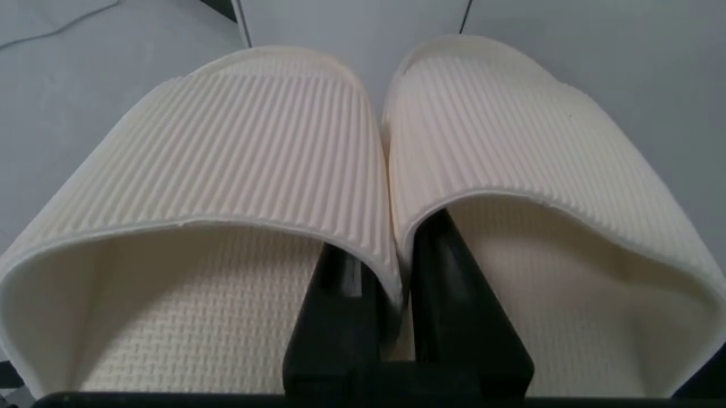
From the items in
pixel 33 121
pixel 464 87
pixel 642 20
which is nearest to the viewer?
pixel 464 87

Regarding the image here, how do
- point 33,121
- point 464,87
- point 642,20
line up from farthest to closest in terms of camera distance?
point 33,121, point 642,20, point 464,87

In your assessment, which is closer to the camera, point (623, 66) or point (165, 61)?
point (623, 66)

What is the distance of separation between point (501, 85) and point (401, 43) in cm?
22.9

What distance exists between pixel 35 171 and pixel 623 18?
1091 millimetres

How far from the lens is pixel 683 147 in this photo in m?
0.25

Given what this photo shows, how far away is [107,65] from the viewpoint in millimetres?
956

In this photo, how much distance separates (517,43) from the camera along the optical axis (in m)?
0.27

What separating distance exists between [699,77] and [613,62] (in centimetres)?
4.6

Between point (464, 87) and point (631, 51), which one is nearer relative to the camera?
point (464, 87)

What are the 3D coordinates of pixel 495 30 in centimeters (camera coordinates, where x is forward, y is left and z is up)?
(27.9, -10.1, 13.1)

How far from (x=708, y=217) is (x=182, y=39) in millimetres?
1126

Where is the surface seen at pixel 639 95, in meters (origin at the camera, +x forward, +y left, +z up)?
(0.245, -0.186, 0.072)

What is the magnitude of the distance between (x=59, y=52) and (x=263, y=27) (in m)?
0.87

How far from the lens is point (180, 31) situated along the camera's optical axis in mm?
1000

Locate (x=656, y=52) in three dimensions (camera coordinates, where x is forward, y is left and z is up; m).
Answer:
(0.225, -0.181, 0.092)

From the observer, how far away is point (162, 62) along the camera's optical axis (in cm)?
95.6

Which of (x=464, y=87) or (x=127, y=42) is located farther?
(x=127, y=42)

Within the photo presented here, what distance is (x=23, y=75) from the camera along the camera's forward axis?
94.8cm

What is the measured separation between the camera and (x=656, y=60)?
0.23m

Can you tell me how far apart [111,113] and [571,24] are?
3.242 ft

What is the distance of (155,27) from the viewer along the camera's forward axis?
3.307ft

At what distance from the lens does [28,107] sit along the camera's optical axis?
2.973 feet
